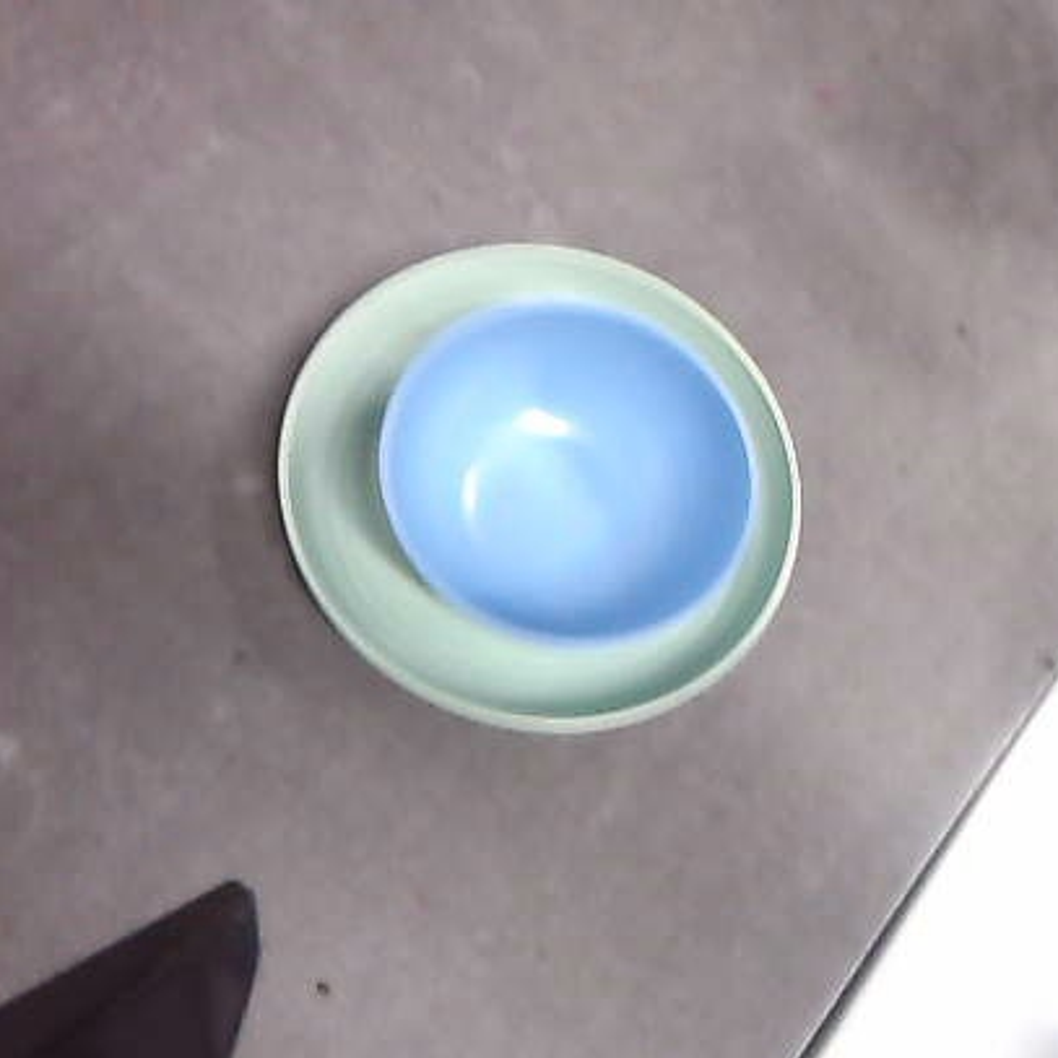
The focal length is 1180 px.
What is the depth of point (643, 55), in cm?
56.0
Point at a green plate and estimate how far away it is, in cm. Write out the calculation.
Pixel: (503, 677)
Endpoints: (282, 488), (799, 488)
Span in pixels = 799 - 282 = 517 px
Actual span ≈ 20.6 cm
Depth = focal length * actual span / span in pixels = 1180 * 20.6 / 517 = 47.0 cm
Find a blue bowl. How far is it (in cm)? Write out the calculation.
Pixel: (565, 466)
Endpoints: (380, 470), (752, 470)
Span in pixels = 752 - 380 = 372 px
Actual span ≈ 13.9 cm
Depth = focal length * actual span / span in pixels = 1180 * 13.9 / 372 = 44.1 cm
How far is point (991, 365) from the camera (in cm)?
56.0
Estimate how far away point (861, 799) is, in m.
0.483
